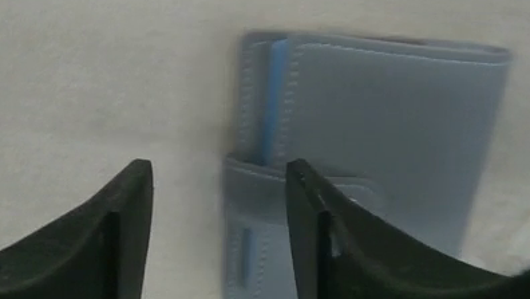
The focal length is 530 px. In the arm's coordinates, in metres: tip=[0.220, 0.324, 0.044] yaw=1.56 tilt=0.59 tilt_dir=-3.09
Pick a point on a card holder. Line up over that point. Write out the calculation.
Card holder: at (391, 115)
Going straight down, the gripper lands at: (223, 135)
Error right in the picture ≈ 0.053 m
Error up in the picture ≈ 0.011 m
Picture right, in the arm's axes = (cos(yaw), sin(yaw)) = (cos(1.56), sin(1.56)) = (0.011, 1.000)
Picture up, in the arm's axes = (-sin(yaw), cos(yaw)) = (-1.000, 0.011)
Move = error right × picture right + error up × picture up = 0.053 × (0.011, 1.000) + 0.011 × (-1.000, 0.011) = (-0.010, 0.053) m
New position = tip + move = (0.220, 0.324) + (-0.010, 0.053) = (0.210, 0.377) m
Length of the move = √((-0.010)² + 0.053²) = 0.054 m
Lined up to begin with (within 0.02 m)? 0.054 ≥ 0.02, so no
